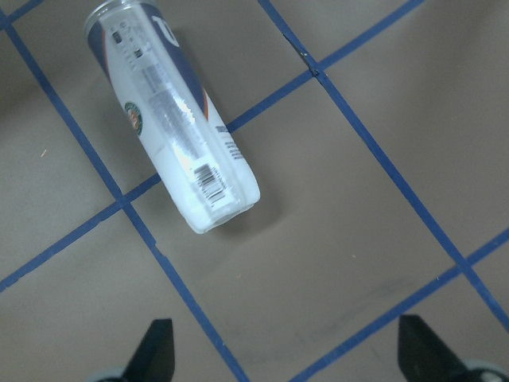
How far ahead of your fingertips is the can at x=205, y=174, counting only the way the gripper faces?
~15.2 centimetres
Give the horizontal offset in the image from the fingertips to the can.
5.4 centimetres left
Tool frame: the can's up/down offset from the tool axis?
5.5 centimetres up
